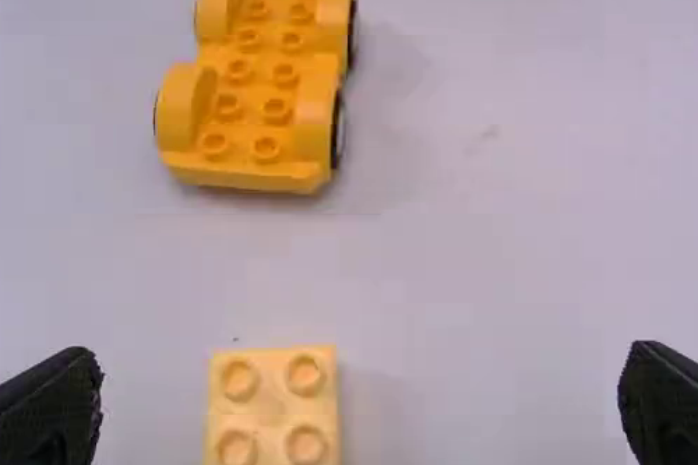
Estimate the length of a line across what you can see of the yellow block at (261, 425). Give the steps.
Physical size ≈ 3.0 cm
Opposite edges: (208, 425), (338, 425)
Size in the image = 338 − 208 = 130 px
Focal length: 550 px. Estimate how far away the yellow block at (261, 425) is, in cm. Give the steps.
Distance from the camera = focal length × physical size ÷ size in the image = 550 × 3.0 ÷ 130 = 12.7 cm
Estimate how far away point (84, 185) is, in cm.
19.2
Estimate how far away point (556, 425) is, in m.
0.15
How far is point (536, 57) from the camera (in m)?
0.23
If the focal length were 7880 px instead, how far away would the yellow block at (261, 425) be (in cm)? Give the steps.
Distance from the camera = focal length × physical size ÷ size in the image = 7880 × 3.0 ÷ 130 = 181.8 cm
